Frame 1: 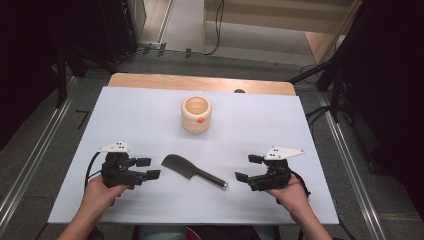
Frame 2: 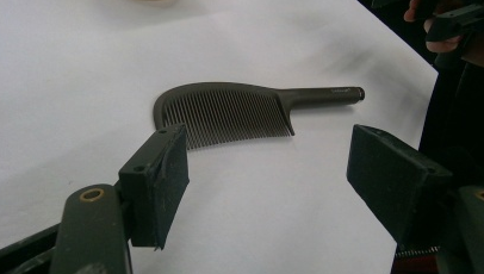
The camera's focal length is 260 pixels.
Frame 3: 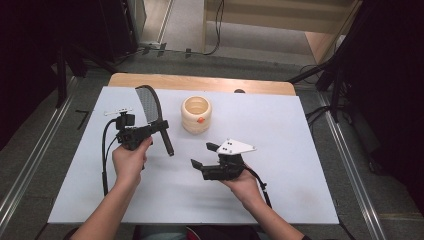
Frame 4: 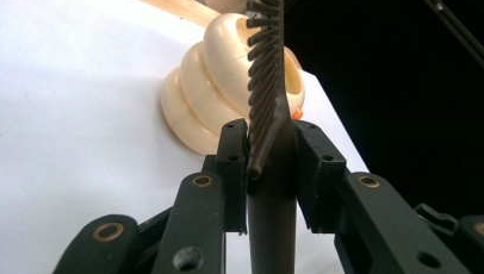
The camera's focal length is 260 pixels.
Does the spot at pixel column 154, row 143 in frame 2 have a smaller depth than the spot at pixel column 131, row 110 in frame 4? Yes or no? Yes
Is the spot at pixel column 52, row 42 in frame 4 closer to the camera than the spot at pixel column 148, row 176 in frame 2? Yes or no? No
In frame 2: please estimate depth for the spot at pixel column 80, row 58 16.8 cm
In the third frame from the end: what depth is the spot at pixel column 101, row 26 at 19.1 cm
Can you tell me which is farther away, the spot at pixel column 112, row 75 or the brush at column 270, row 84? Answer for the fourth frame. The spot at pixel column 112, row 75
